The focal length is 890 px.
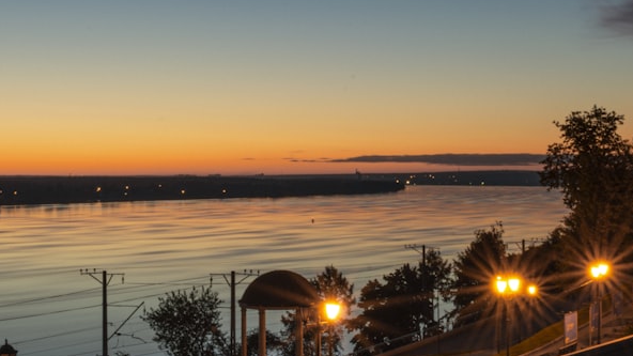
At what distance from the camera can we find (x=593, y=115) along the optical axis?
52.2 metres

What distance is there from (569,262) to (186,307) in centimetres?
2993

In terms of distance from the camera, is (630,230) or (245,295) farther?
(630,230)

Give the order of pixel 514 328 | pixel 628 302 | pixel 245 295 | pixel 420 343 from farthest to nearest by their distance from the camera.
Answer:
1. pixel 514 328
2. pixel 420 343
3. pixel 628 302
4. pixel 245 295

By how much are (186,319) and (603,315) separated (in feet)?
143

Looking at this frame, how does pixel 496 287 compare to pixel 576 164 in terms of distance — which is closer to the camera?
pixel 496 287

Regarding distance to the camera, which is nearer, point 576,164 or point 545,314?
point 576,164

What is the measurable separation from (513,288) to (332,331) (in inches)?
2184

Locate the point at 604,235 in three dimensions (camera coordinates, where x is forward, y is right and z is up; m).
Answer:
(53.20, 17.22, -3.44)

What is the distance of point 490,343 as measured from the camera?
51.4 meters

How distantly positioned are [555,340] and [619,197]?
2028 centimetres

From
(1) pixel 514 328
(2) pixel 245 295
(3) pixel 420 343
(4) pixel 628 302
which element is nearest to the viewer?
(2) pixel 245 295

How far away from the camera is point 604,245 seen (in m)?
53.1

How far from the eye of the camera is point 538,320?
64847 mm

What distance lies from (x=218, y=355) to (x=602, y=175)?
122ft

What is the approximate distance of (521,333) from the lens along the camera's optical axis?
6002 cm

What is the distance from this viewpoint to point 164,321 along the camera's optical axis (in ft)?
230

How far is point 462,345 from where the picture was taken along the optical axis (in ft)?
166

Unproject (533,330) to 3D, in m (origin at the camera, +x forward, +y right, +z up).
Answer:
(61.31, 14.89, -10.51)

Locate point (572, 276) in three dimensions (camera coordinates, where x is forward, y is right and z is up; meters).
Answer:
(74.33, 21.37, -8.20)

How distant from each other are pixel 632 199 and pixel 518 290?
103 feet

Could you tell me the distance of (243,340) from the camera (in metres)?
26.8

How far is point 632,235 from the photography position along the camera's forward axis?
56595 millimetres
